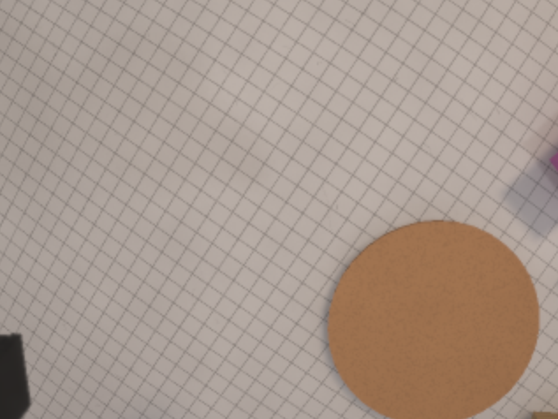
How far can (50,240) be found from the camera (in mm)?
291

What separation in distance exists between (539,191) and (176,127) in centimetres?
16.1

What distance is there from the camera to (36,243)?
293mm

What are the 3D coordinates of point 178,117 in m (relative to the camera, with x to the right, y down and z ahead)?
(-0.044, -0.041, 0.274)

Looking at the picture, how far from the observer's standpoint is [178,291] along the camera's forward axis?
0.285 meters

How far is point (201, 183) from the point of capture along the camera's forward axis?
27.7 centimetres

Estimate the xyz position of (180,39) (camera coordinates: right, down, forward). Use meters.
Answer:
(-0.043, -0.075, 0.270)

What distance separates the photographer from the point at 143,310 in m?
0.289

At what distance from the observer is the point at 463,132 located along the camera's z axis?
25.9 centimetres

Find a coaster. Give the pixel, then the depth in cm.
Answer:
(433, 323), 26.7 cm

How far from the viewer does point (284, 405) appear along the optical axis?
0.286 m

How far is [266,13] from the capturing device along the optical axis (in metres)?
0.263
